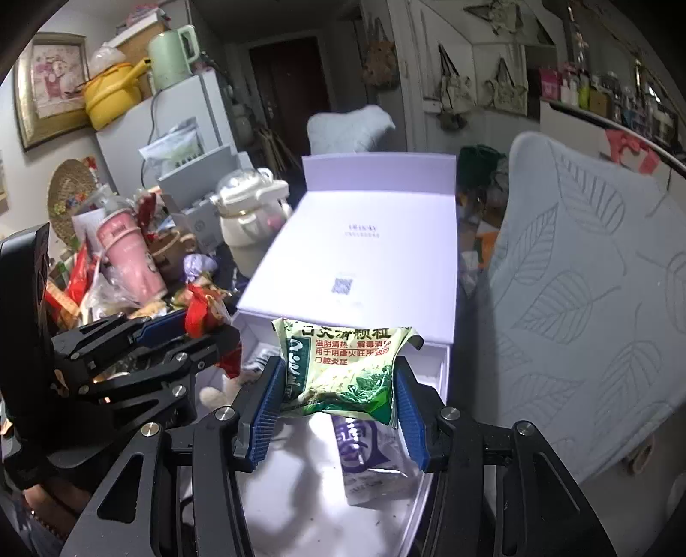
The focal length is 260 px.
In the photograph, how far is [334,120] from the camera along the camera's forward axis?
22.66 inches

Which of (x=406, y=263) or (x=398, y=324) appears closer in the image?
(x=398, y=324)

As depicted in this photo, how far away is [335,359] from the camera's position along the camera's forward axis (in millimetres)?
121

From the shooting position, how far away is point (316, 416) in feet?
0.762

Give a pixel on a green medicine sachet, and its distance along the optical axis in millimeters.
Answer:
[343, 369], 118 millimeters

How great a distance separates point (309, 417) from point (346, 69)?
345.3 centimetres

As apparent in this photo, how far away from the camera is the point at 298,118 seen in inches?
118.76

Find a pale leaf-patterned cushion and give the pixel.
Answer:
[579,300]

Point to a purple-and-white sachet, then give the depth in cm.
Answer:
(369, 459), 16.1 cm

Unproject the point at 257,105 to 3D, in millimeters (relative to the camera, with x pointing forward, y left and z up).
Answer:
(2750, 1073, 2494)

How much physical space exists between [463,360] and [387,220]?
28.7 centimetres

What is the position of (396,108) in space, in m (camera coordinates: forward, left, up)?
(1.611, -0.441, 1.395)

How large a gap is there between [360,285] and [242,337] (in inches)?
5.73

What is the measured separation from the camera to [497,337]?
363mm

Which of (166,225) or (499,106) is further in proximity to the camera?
(499,106)

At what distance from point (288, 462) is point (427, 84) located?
6.444ft

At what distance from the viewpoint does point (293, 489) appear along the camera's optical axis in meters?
0.181

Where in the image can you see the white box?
(442,369)

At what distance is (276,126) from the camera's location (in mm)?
3027

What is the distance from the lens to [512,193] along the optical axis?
0.313 m
